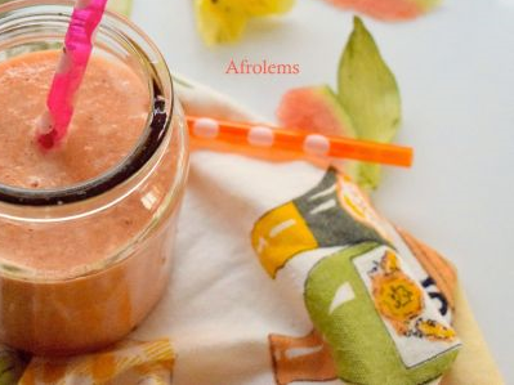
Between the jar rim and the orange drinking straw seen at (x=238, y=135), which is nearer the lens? The jar rim.
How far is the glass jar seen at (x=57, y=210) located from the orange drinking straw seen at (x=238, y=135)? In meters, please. 0.121 m.
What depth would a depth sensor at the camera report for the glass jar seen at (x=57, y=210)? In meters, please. 0.402 m.
